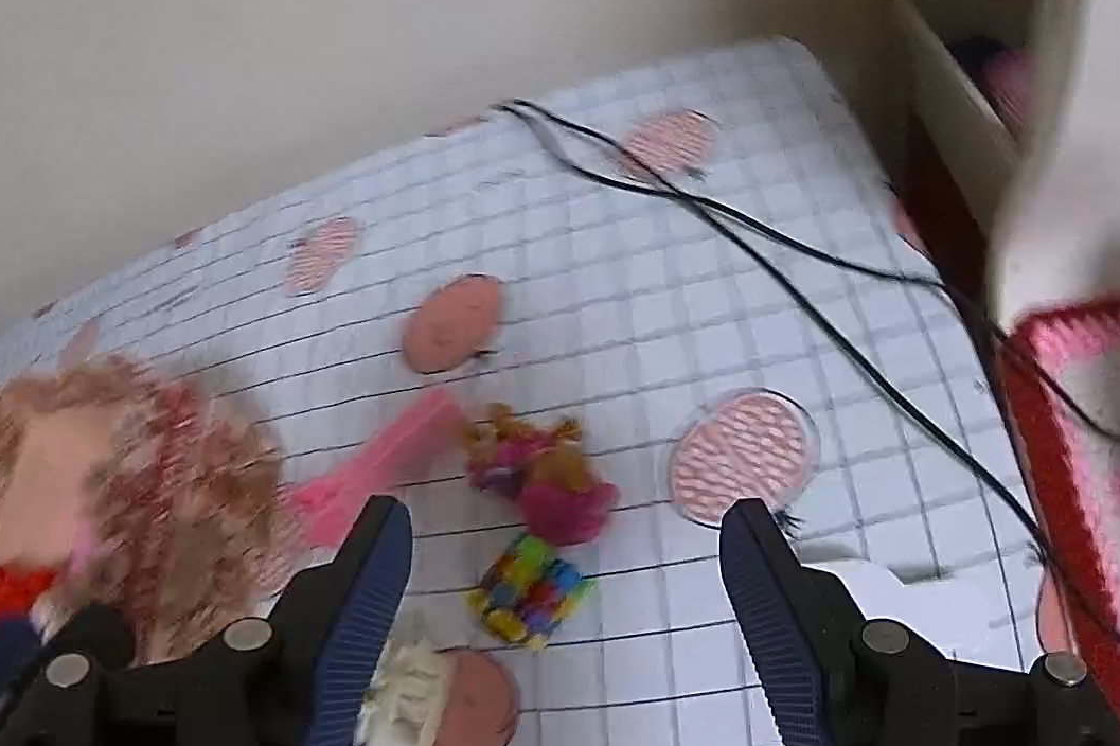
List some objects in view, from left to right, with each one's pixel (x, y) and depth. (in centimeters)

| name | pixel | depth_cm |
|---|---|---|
| pink plastic object | [330, 503] | 30.7 |
| colorful puzzle cube | [529, 591] | 24.3 |
| pink plastic object | [560, 516] | 25.8 |
| small pink doll toy | [562, 501] | 25.8 |
| white plastic object | [954, 614] | 20.3 |

